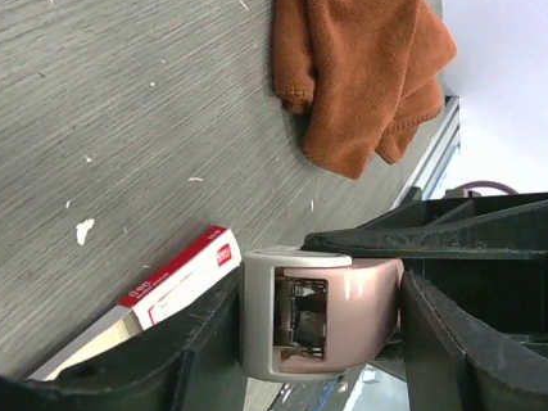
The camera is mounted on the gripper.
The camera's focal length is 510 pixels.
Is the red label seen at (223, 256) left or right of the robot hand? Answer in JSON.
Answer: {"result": "left"}
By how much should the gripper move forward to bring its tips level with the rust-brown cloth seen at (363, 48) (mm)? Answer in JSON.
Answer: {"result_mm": 192}
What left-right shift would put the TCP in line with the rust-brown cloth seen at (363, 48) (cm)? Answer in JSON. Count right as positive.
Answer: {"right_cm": 2.0}
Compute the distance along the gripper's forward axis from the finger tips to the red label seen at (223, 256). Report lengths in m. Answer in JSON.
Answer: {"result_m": 0.066}
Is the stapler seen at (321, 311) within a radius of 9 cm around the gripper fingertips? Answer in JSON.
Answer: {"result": true}
